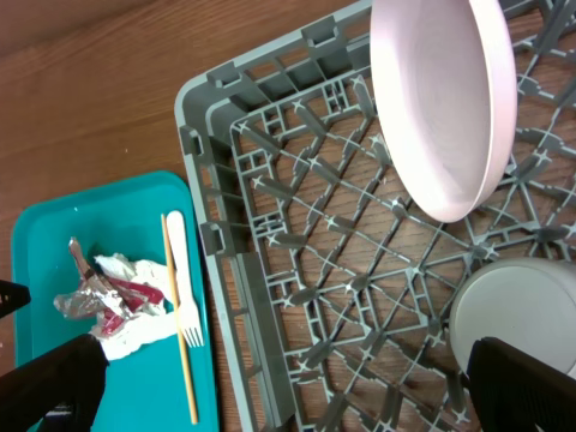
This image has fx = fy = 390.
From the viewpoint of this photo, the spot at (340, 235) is 39.7 cm away.
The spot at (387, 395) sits 35.7 cm from the camera.
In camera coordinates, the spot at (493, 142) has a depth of 18.8 cm.
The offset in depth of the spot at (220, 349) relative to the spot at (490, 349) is 34.8 cm.
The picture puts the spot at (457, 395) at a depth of 31.6 cm.
